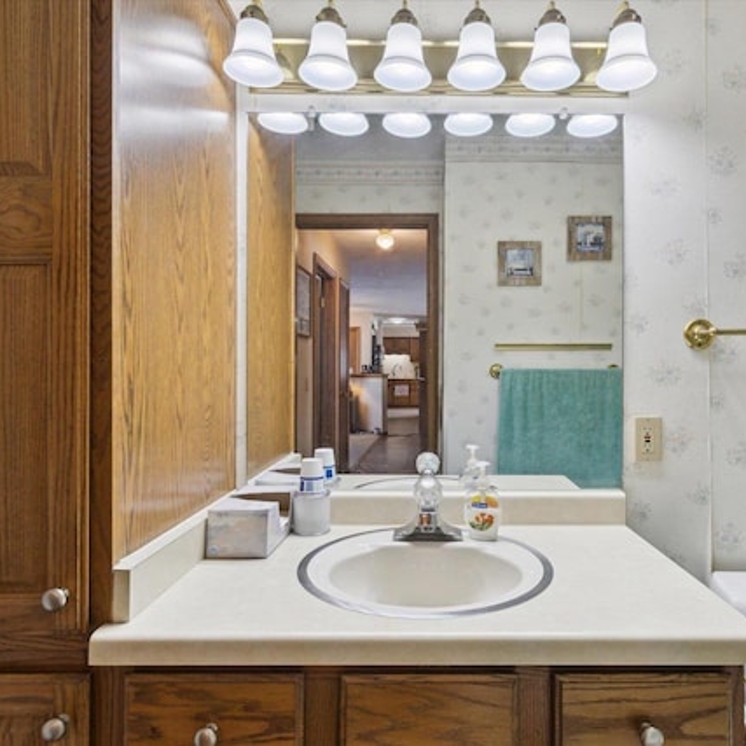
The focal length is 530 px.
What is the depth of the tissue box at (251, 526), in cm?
105.9
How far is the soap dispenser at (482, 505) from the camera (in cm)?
115.4
